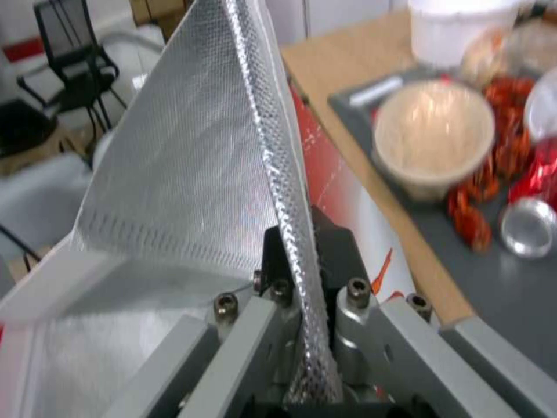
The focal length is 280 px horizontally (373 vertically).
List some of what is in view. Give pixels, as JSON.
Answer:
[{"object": "bag", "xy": [278, 175]}]

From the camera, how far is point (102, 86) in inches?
79.15

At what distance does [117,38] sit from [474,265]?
108.62 inches

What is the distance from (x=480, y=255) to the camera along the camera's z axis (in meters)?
0.321

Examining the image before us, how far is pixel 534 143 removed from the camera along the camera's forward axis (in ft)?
1.278

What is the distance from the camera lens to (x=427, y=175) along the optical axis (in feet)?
1.051

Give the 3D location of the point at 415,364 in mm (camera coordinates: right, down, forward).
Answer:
(33, 28, 68)

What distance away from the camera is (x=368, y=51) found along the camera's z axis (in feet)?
2.443

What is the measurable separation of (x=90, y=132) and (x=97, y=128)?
69 mm

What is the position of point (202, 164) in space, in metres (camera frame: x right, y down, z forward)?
(-0.047, -0.020, 0.170)

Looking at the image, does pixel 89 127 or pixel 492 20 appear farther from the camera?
pixel 89 127

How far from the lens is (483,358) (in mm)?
69

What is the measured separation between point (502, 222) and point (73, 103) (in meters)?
2.349

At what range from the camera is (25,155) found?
57.82 inches

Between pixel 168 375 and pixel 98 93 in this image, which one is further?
pixel 98 93

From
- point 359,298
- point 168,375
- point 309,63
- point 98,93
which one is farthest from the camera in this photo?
point 98,93

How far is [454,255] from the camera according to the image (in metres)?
0.328

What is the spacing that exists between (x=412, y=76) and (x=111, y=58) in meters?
2.322
